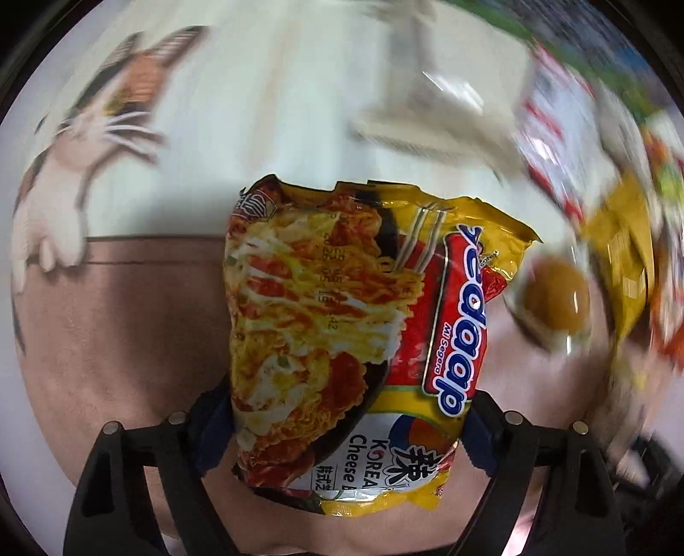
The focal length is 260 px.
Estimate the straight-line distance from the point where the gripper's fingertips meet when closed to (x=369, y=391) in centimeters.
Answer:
5.6

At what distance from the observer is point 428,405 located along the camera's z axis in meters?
0.076

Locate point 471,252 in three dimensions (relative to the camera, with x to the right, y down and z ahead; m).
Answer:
(0.043, -0.013, 0.081)

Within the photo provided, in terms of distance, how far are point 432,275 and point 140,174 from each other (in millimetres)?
156

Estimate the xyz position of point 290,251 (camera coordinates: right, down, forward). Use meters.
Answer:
(-0.016, -0.012, 0.077)

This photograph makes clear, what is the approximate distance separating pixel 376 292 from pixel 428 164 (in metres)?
0.086

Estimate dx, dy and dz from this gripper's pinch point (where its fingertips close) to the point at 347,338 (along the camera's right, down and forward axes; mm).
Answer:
(1, -20, -54)

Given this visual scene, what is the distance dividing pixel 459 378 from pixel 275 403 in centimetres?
6.0

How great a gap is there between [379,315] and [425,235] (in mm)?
29

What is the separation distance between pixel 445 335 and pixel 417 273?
0.022 m

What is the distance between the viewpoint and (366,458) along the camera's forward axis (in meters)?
0.074

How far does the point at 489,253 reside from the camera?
0.286ft

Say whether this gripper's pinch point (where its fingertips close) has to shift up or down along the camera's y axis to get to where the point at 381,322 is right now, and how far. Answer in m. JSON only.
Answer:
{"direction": "up", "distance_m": 0.025}

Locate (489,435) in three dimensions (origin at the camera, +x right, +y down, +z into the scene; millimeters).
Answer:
(46, 46, 64)

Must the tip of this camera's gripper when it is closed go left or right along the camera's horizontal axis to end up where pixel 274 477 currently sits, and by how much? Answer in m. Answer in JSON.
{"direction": "left", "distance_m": 0.024}

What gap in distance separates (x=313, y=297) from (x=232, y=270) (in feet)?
0.092

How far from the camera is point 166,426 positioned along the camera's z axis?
61 millimetres

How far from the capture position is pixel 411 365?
7.6 cm

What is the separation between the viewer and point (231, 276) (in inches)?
3.09

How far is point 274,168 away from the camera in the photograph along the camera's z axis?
0.116 metres

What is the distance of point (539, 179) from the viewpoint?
0.399ft

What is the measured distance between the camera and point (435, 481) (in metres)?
0.077
